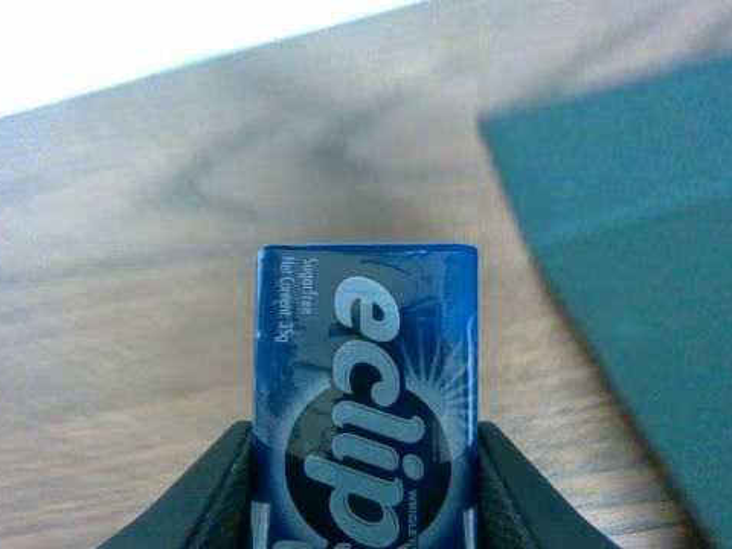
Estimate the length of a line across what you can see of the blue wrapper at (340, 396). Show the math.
Real size ≈ 3.5 cm
Opposite edges: (255, 396), (476, 396)
Apparent size = 476 − 255 = 221 px
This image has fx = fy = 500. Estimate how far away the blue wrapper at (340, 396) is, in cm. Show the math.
Distance = focal length × real size ÷ apparent size = 500 × 3.5 ÷ 221 = 7.9 cm
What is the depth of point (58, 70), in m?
0.31
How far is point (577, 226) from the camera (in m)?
0.23
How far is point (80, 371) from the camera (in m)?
0.24
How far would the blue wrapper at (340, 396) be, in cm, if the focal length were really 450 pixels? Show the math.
Distance = focal length × real size ÷ apparent size = 450 × 3.5 ÷ 221 = 7.1 cm
